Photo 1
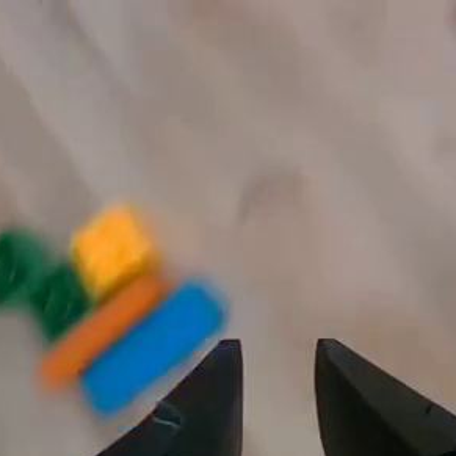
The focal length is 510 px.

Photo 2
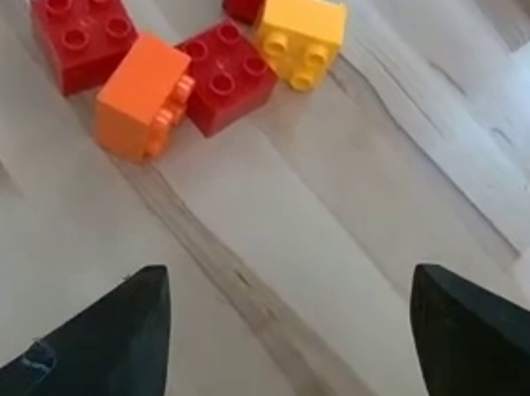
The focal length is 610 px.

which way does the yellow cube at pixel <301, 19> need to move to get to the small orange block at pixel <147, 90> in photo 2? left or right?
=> left
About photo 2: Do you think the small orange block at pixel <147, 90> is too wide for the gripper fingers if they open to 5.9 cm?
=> no
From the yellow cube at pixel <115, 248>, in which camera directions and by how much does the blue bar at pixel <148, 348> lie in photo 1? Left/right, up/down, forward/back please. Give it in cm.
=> right 1.5 cm, down 4.6 cm, back 0.1 cm
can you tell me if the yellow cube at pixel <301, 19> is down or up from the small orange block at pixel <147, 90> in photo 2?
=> up
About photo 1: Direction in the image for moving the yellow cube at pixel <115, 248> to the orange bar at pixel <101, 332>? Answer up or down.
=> down
